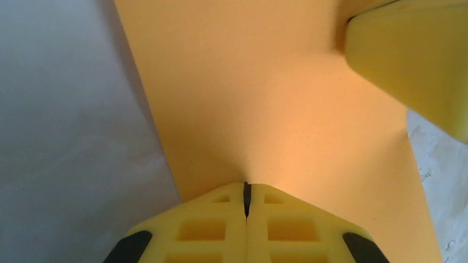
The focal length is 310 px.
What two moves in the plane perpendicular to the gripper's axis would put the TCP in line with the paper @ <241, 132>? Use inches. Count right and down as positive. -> (-0.1, -0.8)
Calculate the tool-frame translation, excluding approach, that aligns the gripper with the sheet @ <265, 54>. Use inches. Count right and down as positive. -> (0.2, -1.7)
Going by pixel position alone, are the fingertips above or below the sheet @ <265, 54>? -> below
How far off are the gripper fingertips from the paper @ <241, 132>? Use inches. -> 0.9
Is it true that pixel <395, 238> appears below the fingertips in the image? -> yes
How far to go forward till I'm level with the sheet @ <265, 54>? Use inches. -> 0.5
